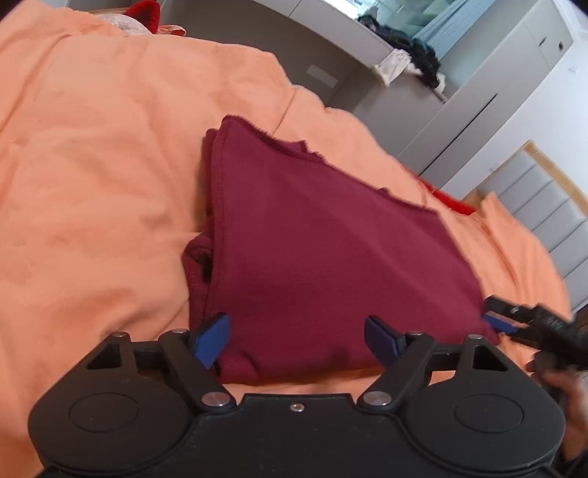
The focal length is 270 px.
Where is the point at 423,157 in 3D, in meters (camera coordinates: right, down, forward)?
(0.958, -0.729, 1.853)

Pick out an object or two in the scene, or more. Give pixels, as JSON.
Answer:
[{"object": "orange bedspread", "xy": [92, 166]}]

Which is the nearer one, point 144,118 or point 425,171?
point 144,118

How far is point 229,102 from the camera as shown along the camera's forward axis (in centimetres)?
30.6

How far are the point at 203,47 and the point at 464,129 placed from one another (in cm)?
201.3

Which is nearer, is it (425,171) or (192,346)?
(192,346)

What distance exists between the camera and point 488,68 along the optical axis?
1.25 m

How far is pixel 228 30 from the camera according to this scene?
58.48 inches

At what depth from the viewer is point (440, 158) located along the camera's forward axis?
184.9cm

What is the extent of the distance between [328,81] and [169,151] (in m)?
2.17

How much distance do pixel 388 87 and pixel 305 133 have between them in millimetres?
1532

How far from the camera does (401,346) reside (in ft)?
0.33

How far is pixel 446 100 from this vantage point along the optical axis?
1.50 metres

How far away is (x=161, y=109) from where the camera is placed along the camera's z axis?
0.20 metres

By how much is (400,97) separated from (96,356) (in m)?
1.92

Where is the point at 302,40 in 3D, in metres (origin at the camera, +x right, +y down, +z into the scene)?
(0.037, -1.594, 1.611)

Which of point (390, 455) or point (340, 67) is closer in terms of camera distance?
point (390, 455)

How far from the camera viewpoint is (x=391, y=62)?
1271 millimetres
